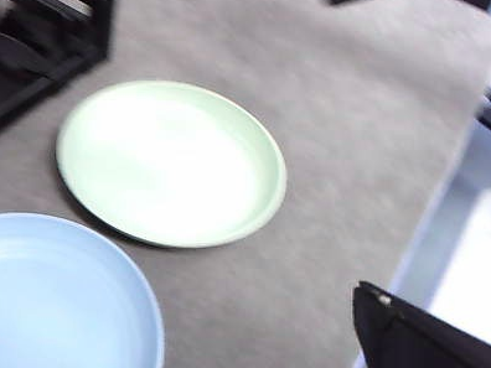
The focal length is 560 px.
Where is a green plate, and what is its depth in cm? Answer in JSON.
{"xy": [171, 162], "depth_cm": 51.9}
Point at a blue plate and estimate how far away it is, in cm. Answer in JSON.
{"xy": [6, 340], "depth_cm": 38.4}
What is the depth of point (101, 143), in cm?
51.8
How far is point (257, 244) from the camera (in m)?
0.474
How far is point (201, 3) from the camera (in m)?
0.713
